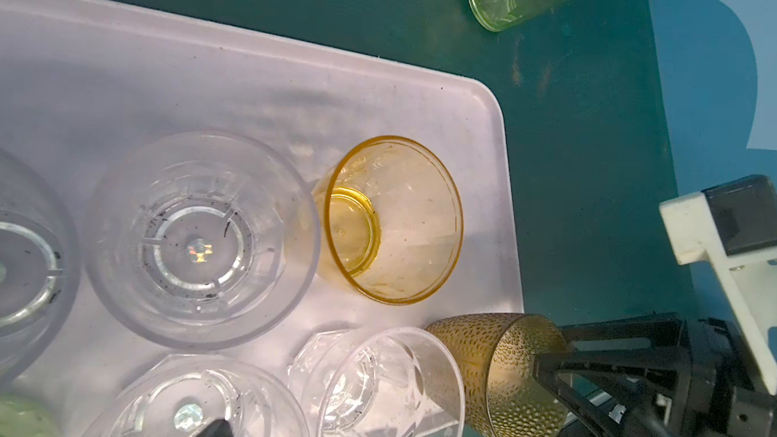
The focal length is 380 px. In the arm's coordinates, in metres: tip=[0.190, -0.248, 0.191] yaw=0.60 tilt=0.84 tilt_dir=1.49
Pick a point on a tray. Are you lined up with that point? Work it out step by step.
Tray: pixel (70, 77)
Spot straight below the gripper: (257, 341)
Error right in the picture: about -0.099 m
Error up in the picture: about 0.131 m
Picture right, in the arm's axes = (cos(yaw), sin(yaw)) = (cos(0.60), sin(0.60)) = (0.825, 0.565)
Picture up, in the arm's axes = (-sin(yaw), cos(yaw)) = (-0.565, 0.825)
Move = error right * picture right + error up * picture up = -0.099 * (0.825, 0.565) + 0.131 * (-0.565, 0.825) = (-0.156, 0.052) m
New position = tip + move = (0.190, -0.248) + (-0.156, 0.052) = (0.034, -0.196) m
Length of the move = sqrt((-0.156)^2 + 0.052^2) = 0.164 m
Lined up (within 0.02 m)? 0.164 >= 0.02, so no
